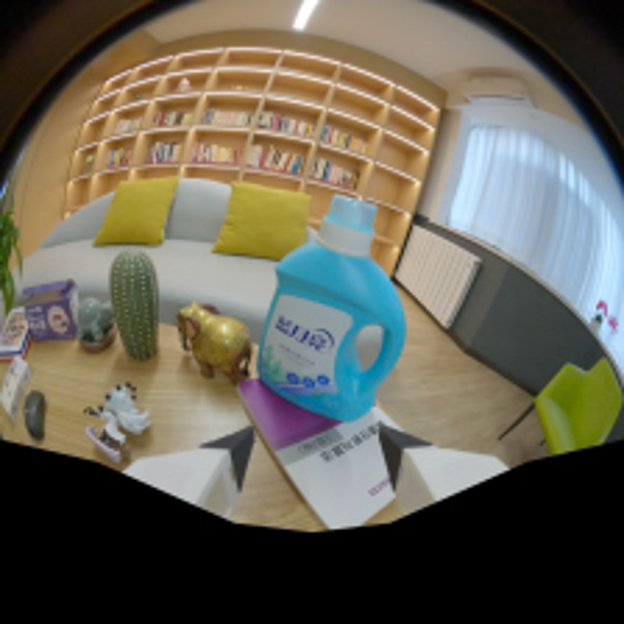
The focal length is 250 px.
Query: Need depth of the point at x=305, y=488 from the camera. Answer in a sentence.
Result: The point at x=305, y=488 has a depth from the camera of 0.228 m.
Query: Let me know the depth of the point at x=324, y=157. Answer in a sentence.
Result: The estimated depth of the point at x=324, y=157 from the camera is 2.060 m.
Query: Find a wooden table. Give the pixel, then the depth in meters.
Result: x=182, y=405, 0.295 m
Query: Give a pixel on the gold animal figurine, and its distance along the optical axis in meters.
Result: x=218, y=341, 0.321 m
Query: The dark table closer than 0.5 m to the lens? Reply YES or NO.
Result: I can't see the dark table here.
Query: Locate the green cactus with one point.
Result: x=135, y=302
